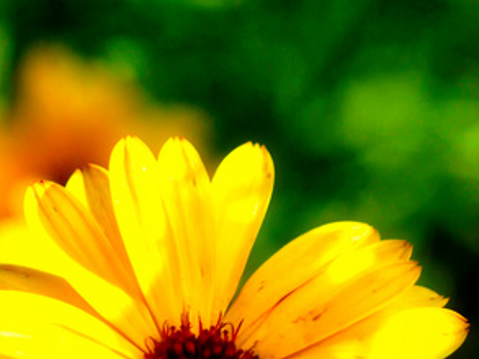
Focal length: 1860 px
Please report the distance between the lens and the yellow petal with orange streak near (190, 226). In centimeters, please. Return JSON.
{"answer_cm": 18.2}
How far into the scene is the yellow flower petal near (146, 227), counting from the camera, in centimeters? Return JSON.
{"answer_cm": 18.1}
Taking depth into account, what's the distance between the yellow petal with orange streak near (190, 226) and the yellow flower petal near (146, 227), in centimeters? Return JSON.
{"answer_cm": 0.5}
